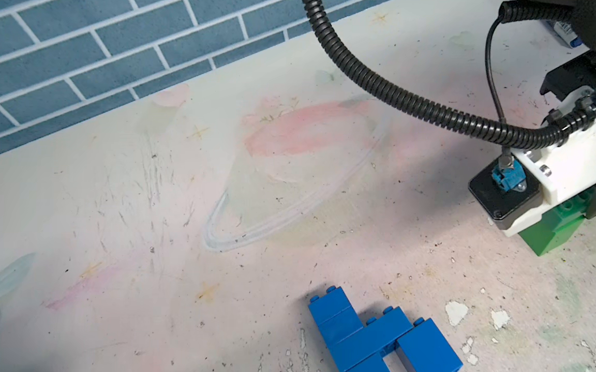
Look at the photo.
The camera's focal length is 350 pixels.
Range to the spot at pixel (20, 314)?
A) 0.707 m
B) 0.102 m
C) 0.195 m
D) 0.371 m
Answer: D
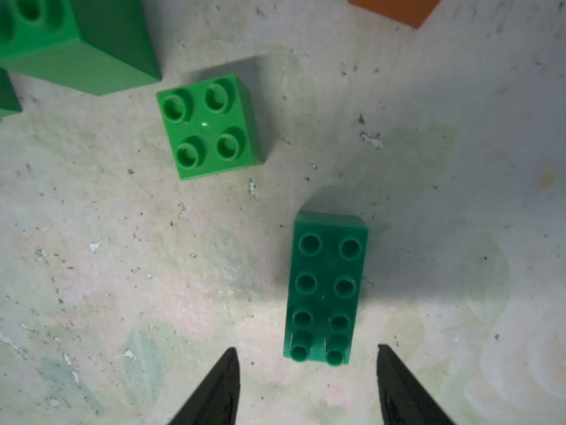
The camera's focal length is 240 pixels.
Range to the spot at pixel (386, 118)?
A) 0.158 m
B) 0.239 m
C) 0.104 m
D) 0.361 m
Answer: C
